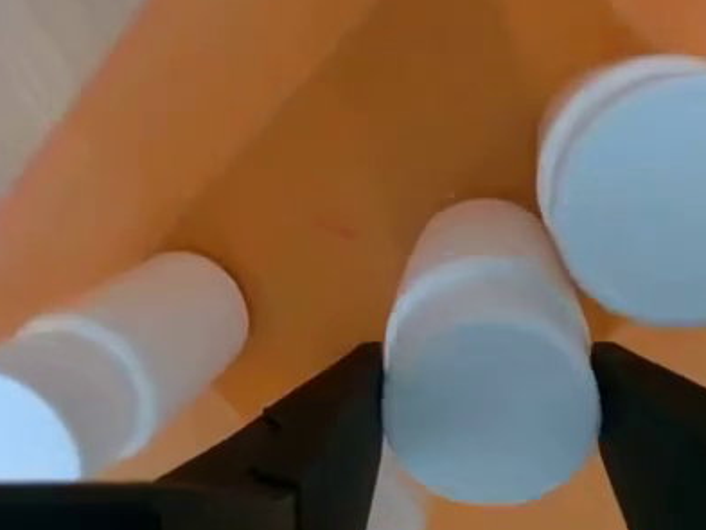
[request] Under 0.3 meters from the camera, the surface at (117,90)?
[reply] yes
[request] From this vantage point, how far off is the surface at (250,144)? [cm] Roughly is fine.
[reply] 17 centimeters
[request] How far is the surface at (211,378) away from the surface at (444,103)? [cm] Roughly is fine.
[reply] 10 centimeters
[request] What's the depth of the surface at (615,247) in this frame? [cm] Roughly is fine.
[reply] 8 centimeters
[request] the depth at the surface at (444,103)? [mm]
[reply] 149 millimeters
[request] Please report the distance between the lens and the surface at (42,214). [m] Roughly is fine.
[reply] 0.20 meters
